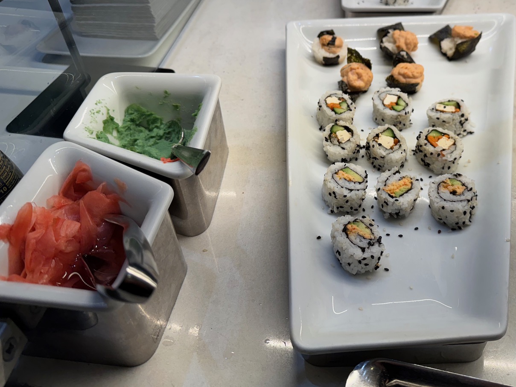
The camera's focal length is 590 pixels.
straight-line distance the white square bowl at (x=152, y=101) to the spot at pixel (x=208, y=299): 19.2 centimeters
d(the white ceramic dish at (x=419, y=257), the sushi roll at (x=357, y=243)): 6.1 centimeters
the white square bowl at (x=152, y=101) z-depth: 55.7 centimeters
